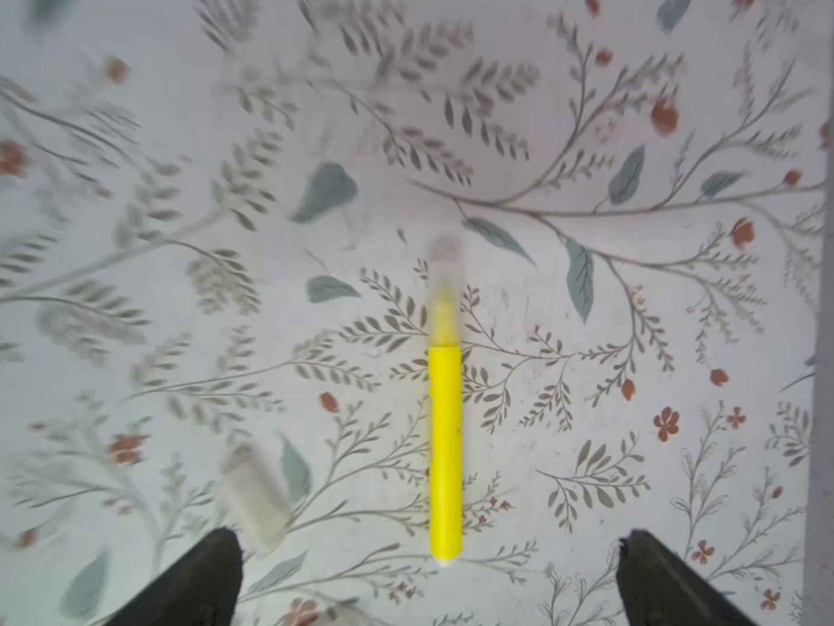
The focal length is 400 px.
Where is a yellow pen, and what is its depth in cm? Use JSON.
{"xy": [445, 360], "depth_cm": 17.8}
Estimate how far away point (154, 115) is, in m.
0.159
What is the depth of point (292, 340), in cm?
17.6
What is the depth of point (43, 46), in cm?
15.0
